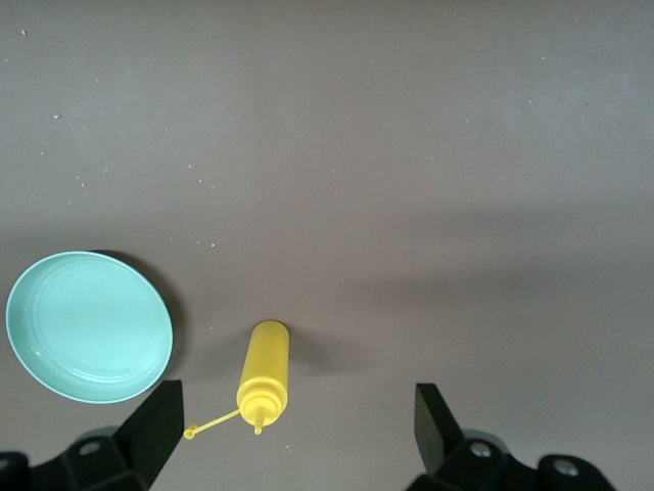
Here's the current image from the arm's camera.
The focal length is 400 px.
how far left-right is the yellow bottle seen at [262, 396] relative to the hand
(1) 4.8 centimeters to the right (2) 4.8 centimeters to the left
(2)
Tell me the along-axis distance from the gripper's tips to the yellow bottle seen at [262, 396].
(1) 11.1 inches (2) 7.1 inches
(2)
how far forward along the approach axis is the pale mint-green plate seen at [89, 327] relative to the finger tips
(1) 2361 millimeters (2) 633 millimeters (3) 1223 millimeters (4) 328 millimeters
(4)
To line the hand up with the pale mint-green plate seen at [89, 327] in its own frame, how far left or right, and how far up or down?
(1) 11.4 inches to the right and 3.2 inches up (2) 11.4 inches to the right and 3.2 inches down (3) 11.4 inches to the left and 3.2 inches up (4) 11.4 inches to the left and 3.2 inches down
(4)
